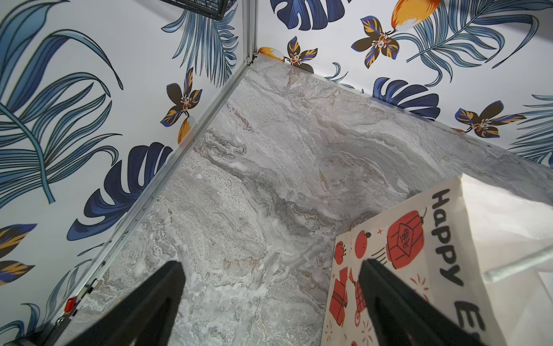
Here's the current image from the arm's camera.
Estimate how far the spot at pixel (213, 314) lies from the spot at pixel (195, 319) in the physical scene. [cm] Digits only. 2.7
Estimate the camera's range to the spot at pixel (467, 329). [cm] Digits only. 12.2
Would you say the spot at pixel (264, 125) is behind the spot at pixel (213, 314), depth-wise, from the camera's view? yes
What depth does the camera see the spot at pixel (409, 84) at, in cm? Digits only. 51.2
